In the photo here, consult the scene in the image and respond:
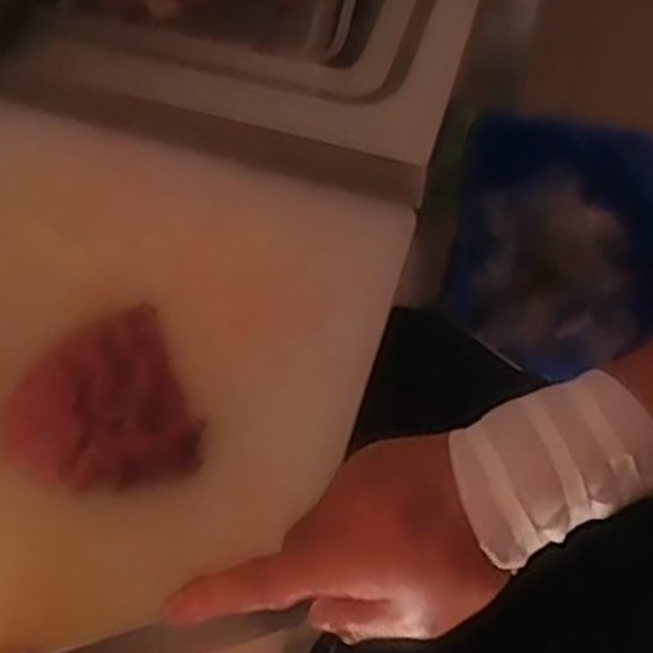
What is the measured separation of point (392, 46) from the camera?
619 mm

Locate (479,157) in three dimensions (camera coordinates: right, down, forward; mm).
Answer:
(227, -251, 1275)

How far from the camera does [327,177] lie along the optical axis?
24.56 inches

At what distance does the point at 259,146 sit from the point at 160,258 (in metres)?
0.11

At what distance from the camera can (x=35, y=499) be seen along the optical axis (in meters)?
0.55

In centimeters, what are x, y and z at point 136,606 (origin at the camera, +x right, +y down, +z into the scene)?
(-11.1, 16.0, 55.5)

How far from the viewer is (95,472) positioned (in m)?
0.53

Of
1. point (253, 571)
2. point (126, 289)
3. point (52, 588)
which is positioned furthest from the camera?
point (126, 289)

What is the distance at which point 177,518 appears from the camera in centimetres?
56.6

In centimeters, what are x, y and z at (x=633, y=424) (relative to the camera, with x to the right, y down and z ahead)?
(13.7, 4.2, 40.5)

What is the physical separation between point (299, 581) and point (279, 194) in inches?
11.94

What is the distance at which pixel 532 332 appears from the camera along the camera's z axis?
149.3 centimetres

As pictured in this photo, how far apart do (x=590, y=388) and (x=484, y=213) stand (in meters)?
0.97

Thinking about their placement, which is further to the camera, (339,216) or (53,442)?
(339,216)

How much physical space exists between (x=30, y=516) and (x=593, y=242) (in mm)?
1044

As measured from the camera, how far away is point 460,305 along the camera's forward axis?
1476 millimetres

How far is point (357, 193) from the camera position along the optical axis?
62.6cm

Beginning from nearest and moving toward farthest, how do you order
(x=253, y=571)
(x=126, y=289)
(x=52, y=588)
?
1. (x=253, y=571)
2. (x=52, y=588)
3. (x=126, y=289)

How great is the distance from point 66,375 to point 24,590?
4.85 inches

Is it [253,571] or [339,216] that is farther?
[339,216]

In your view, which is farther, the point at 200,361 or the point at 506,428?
the point at 200,361

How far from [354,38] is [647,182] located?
0.62m

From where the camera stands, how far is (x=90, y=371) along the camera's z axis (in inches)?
22.34
